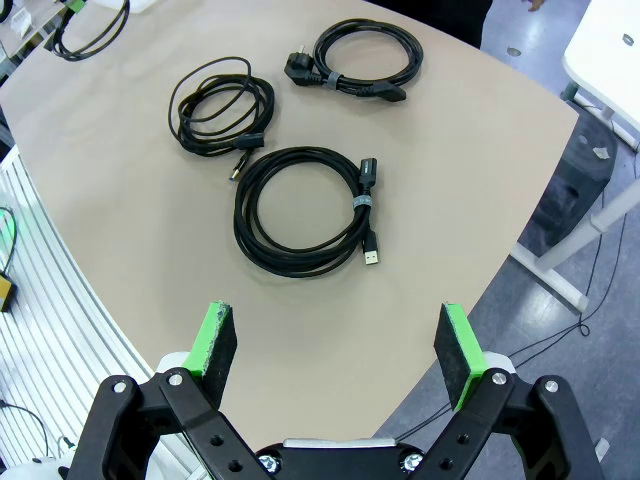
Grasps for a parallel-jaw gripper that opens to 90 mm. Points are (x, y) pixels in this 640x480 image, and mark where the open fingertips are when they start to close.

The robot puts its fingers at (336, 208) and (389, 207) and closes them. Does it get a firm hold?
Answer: Yes

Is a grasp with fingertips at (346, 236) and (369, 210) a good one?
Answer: No

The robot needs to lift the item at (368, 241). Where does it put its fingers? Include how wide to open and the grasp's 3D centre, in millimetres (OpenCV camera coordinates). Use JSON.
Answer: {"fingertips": [[340, 224], [376, 222]], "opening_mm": 38, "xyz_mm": [38, -26, 371]}

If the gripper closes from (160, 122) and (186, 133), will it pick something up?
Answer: No

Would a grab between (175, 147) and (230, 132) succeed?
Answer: No

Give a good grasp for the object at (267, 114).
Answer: [[186, 93], [212, 103]]

